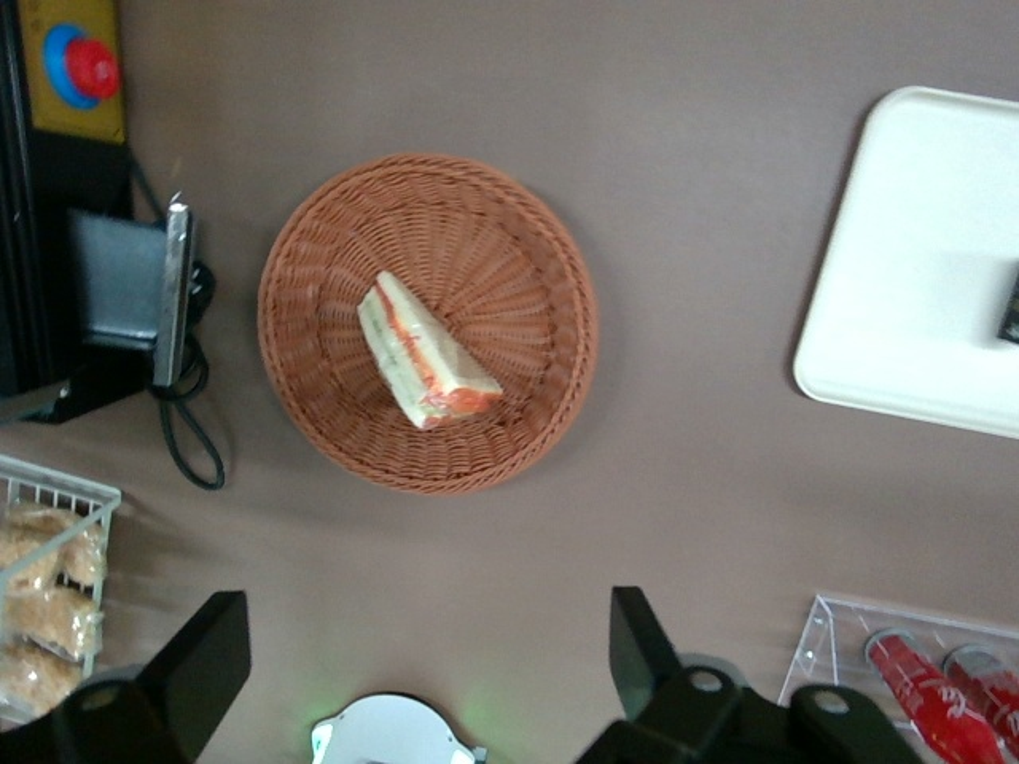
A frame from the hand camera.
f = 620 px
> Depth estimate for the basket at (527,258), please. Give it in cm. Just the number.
54.3
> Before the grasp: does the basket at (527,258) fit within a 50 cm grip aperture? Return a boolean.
True
